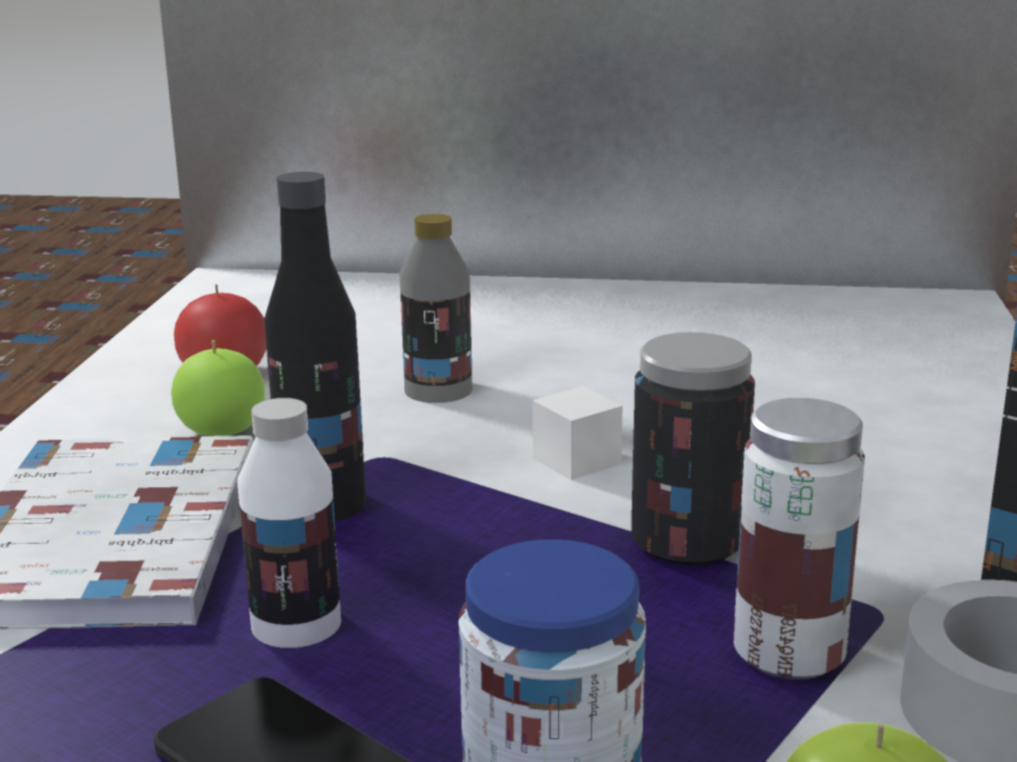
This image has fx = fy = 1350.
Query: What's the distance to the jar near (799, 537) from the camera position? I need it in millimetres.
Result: approximately 695 mm
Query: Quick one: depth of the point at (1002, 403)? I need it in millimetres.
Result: approximately 1092 mm
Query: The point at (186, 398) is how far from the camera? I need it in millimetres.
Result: approximately 1014 mm
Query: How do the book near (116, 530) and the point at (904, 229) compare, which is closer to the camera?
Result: the book near (116, 530)
